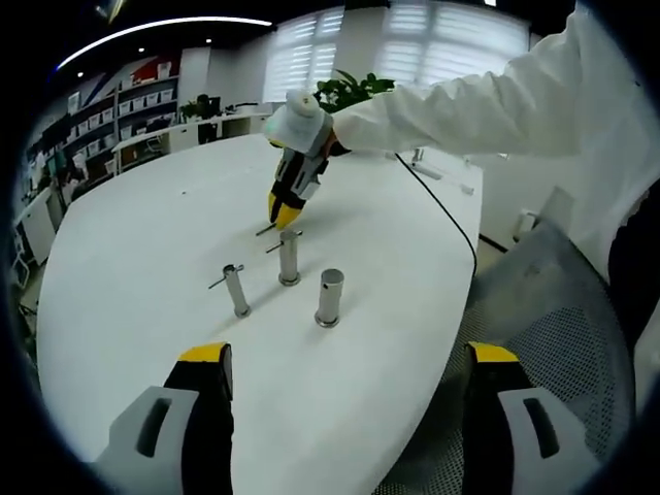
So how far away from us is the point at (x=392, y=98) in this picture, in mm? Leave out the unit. 243
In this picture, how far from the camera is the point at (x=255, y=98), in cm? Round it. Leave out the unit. 327
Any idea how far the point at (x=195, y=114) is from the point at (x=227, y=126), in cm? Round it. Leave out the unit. 75
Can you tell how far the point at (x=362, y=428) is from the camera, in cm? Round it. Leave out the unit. 14
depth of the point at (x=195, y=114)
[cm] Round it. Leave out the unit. 211
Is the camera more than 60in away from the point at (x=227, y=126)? yes
